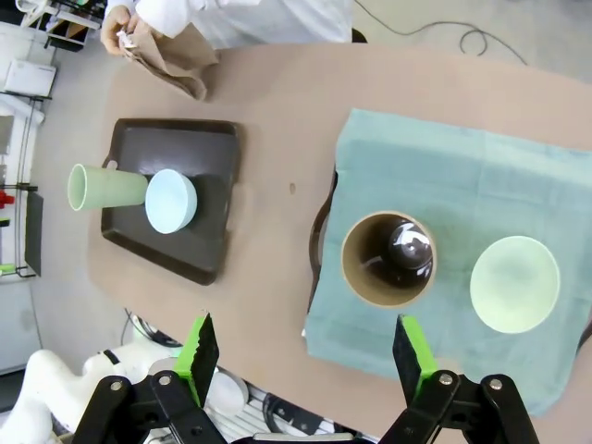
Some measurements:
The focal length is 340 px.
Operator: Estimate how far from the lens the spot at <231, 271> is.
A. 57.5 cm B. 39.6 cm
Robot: A
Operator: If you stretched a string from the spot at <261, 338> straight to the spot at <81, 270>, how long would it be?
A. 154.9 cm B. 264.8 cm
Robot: B
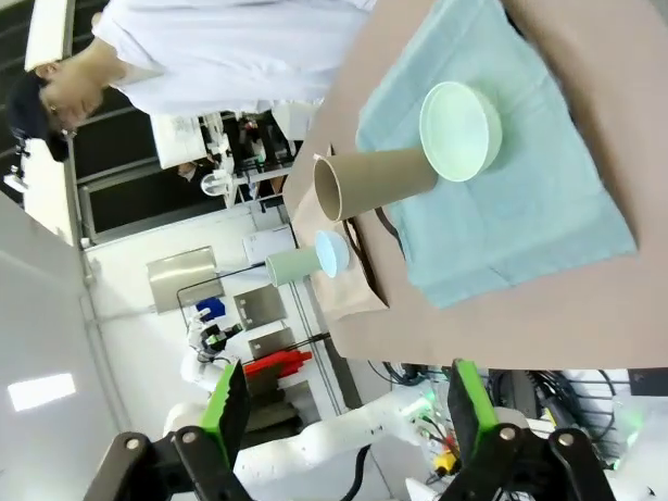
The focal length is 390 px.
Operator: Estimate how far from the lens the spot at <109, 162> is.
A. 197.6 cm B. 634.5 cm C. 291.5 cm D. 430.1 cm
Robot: D
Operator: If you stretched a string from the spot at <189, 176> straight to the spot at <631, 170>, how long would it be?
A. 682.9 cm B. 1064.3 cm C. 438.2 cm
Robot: C
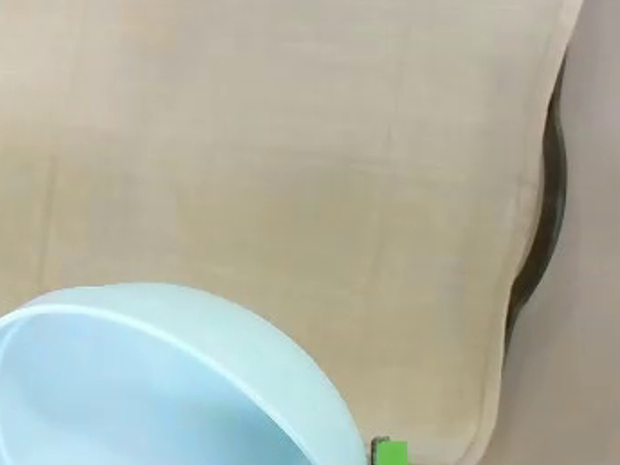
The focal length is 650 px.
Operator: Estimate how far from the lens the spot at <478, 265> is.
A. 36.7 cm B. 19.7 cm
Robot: A
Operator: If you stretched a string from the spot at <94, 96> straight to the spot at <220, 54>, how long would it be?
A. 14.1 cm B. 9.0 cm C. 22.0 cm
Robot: B
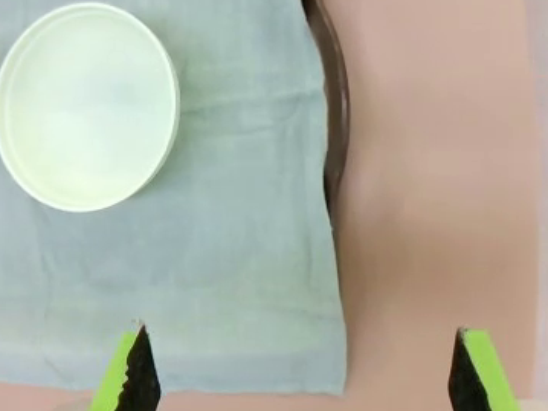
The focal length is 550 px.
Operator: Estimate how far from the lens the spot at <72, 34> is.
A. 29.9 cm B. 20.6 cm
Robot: A
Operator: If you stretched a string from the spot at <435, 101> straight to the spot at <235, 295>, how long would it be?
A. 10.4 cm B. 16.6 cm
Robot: B
